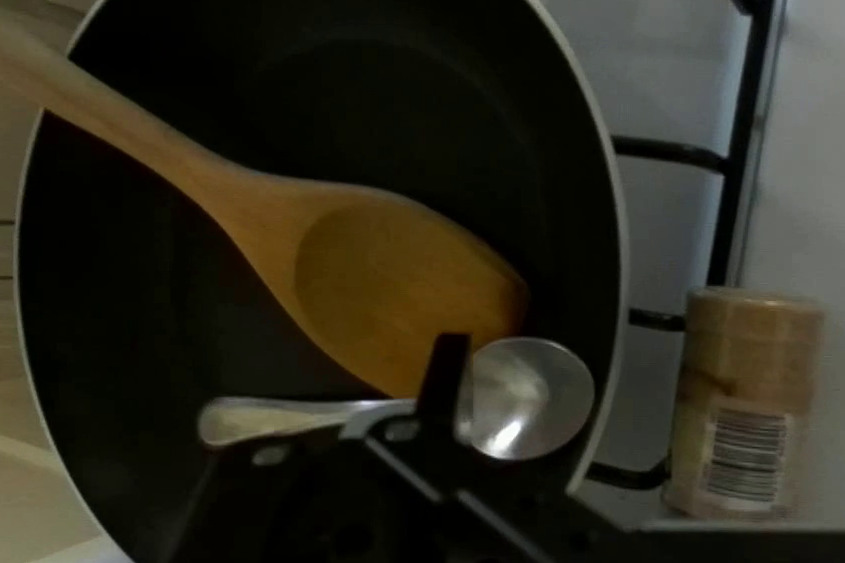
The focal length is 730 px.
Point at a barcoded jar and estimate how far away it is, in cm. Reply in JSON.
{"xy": [749, 398], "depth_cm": 23.5}
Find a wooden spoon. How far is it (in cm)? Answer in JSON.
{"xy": [392, 279], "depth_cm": 26.4}
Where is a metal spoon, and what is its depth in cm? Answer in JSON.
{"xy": [530, 394], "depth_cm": 24.4}
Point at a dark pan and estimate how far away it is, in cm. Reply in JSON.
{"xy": [363, 71], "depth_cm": 29.2}
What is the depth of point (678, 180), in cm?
28.9
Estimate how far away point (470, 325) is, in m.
0.26
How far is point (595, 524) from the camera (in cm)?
8.8
